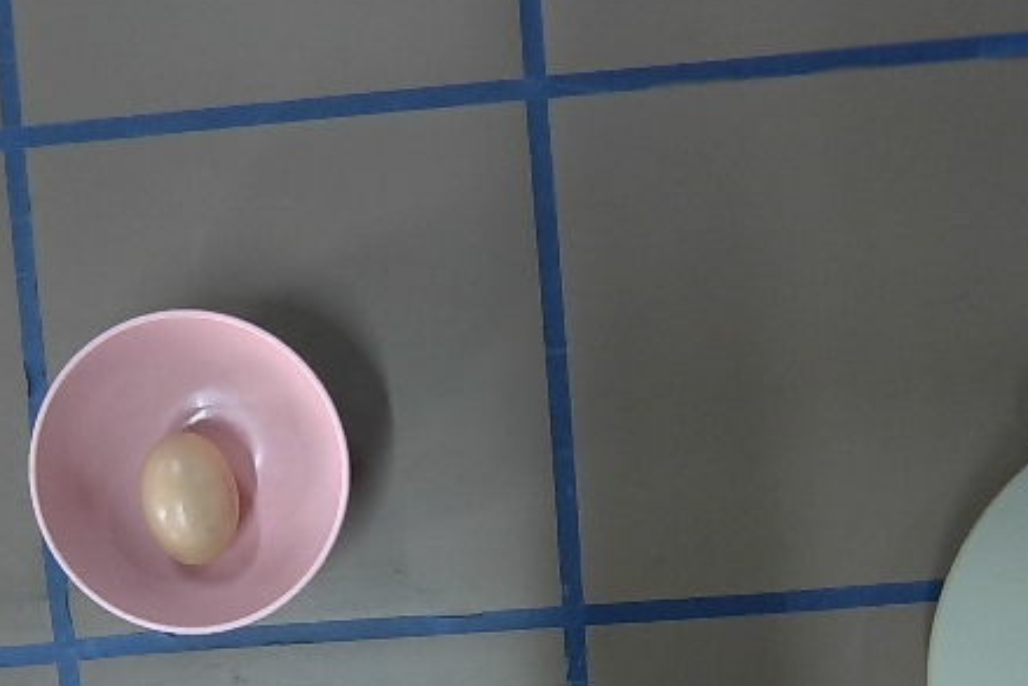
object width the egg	4 cm.
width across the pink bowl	13 cm.
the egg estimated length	6 cm.
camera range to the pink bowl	49 cm.
